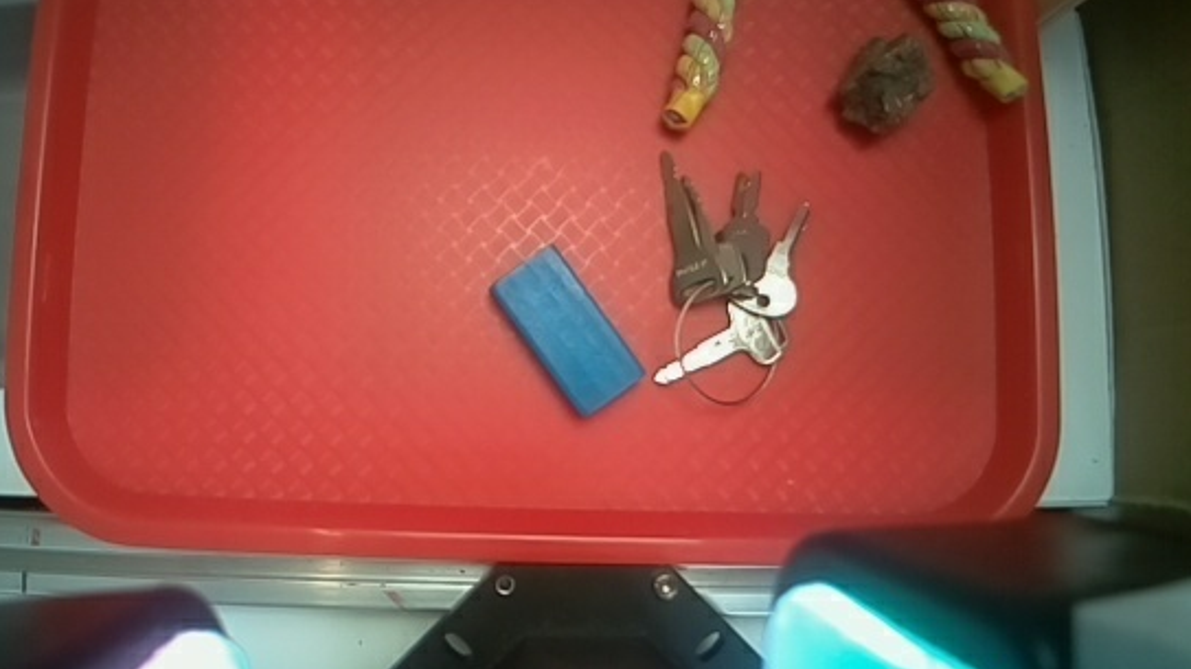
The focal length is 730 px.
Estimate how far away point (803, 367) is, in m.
0.290
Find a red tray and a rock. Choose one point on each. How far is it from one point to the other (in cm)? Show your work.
Red tray: at (286, 461), depth ≈ 28.7 cm
Rock: at (885, 84), depth ≈ 27.3 cm
Difference in the image plane ≈ 27.7 cm
Depth difference = 28.7 - 27.3 = 1.4 cm
Total distance = sqrt(difference in the image plane^2 + depth difference^2) = sqrt(27.7^2 + 1.4^2) = 27.7 cm
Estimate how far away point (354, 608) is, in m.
0.287
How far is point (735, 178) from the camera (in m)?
0.292
